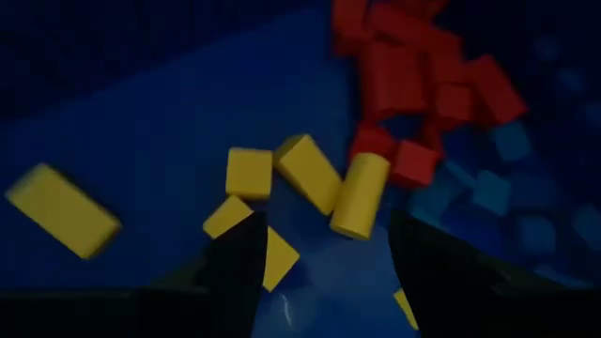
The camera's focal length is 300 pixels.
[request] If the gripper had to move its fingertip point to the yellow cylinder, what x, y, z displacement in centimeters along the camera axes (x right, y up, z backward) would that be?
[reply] [2.6, -1.3, -10.6]
